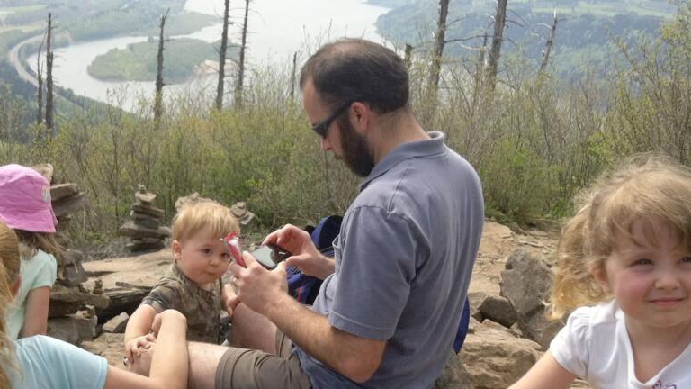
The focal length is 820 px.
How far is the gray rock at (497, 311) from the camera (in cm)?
547.7
